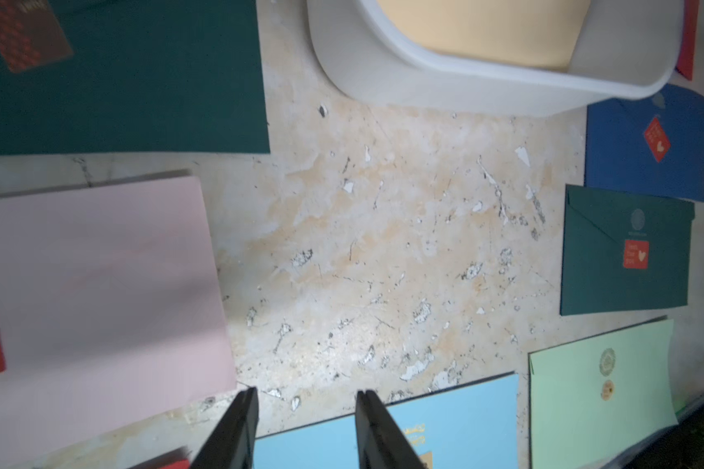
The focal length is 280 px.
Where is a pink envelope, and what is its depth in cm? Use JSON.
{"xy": [78, 277], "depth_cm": 13.5}
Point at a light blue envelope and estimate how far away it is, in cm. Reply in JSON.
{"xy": [462, 426], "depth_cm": 21.4}
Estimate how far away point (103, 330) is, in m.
0.14
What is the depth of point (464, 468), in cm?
21.5
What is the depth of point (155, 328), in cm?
14.5
